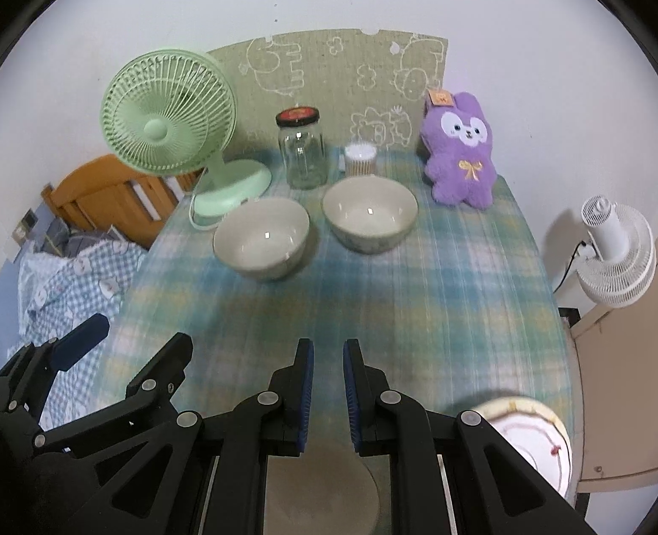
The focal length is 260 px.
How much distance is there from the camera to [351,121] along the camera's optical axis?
1.539 ft

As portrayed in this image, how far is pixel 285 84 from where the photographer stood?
414 millimetres

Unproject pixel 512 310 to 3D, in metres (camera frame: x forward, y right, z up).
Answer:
(0.291, 0.253, -0.055)

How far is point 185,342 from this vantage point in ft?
0.414

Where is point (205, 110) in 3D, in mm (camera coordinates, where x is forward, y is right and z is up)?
(260, -154, 200)

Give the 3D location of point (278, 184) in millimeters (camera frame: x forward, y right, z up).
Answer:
(480, -96, 160)

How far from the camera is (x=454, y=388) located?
0.243m

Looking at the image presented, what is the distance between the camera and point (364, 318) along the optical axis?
0.306m

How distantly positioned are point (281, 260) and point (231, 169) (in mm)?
330

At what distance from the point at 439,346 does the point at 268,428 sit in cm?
26.1

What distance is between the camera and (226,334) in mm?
304

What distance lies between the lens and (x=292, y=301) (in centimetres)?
32.6

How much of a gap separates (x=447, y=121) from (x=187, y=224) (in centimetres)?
50.1

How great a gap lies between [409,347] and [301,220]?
20.2 cm

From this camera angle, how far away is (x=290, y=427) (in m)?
0.066

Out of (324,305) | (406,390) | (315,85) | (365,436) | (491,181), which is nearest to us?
(365,436)

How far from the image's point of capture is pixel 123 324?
317 mm

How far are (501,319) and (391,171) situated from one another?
339mm

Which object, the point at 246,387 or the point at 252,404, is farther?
the point at 246,387

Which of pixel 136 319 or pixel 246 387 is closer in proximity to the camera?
pixel 246 387

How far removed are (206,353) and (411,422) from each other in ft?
0.966

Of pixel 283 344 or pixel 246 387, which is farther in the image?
pixel 283 344

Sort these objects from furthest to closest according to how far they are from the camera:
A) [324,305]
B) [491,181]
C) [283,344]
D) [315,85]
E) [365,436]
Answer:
[315,85], [491,181], [324,305], [283,344], [365,436]
